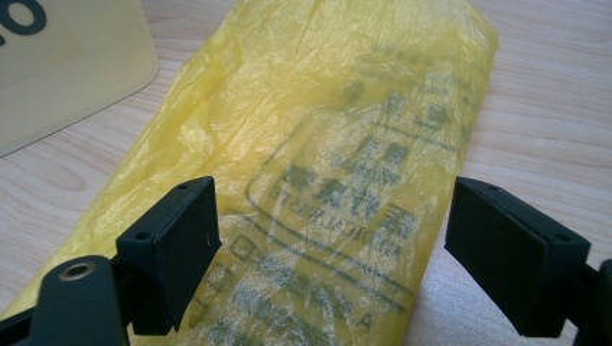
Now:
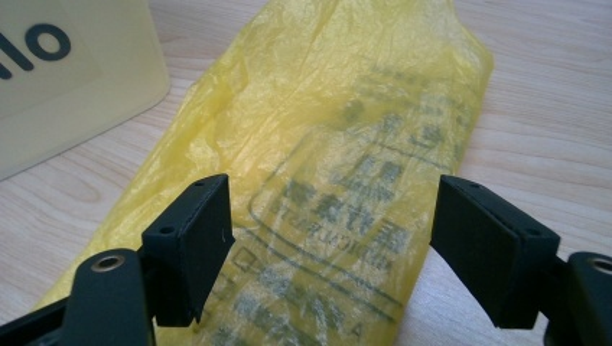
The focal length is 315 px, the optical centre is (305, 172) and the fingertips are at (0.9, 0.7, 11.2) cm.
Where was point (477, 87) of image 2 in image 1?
[482, 65]
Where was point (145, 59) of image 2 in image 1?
[130, 38]
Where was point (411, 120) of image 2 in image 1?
[415, 100]
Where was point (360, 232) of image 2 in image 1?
[365, 217]
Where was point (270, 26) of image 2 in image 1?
[265, 2]
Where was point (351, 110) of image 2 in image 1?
[352, 90]
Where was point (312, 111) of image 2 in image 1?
[311, 92]
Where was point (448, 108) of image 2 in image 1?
[454, 87]
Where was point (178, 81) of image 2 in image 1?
[167, 63]
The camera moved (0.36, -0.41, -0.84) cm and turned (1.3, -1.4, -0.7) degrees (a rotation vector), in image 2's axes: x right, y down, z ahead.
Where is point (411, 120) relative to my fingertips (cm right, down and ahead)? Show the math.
Match in image 1: (415, 100)
Lens distortion: small
Without the rotation = (415, 100) rotated by (-1.3, 1.4, 0.7) degrees = (424, 108)
Parallax in x = 424 − 411 = 13 px
Pixels from centre = 424 − 305 = 119 px
Depth = (focal length × move right − pixels from centre × move ahead) ÷ parallax = (315 × 0.36 − 119 × (-0.84)) ÷ 13 = (113.4 − (-99.96)) ÷ 13 = 213.36 ÷ 13 = 16.4 cm
Right of the camera = (x − centre x) × depth ÷ focal length = (411 − 305) × 16.4 ÷ 315 = 5.5 cm
Down from the camera = (y − centre y) × depth ÷ focal length = (120 − 172) × 16.4 ÷ 315 = -2.7 cm
From the fingertips = (right, down, depth) − fingertips = (5.5, -2.7, 16.4) − (0.9, 0.7, 11.2) = (4.6, -3.4, 5.2) cm
Between the fingers? no
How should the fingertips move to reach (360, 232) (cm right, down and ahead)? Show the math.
Match in image 1: (365, 217)
Lens distortion: small
Without the rotation = (365, 217) rotated by (-1.3, 1.4, 0.7) degrees = (373, 225)
Parallax in x = 373 − 360 = 13 px
Pixels from centre = 373 − 305 = 68 px
Depth = (focal length × move right − pixels from centre × move ahead) ÷ parallax = (315 × 0.36 − 68 × (-0.84)) ÷ 13 = (113.4 − (-57.12)) ÷ 13 = 170.52 ÷ 13 = 13.1 cm
Right of the camera = (x − centre x) × depth ÷ focal length = (360 − 305) × 13.1 ÷ 315 = 2.3 cm
Down from the camera = (y − centre y) × depth ÷ focal length = (232 − 172) × 13.1 ÷ 315 = 2.5 cm
From the fingertips = (right, down, depth) − fingertips = (2.3, 2.5, 13.1) − (0.9, 0.7, 11.2) = (1.4, 1.8, 1.9) cm
Between the fingers? no
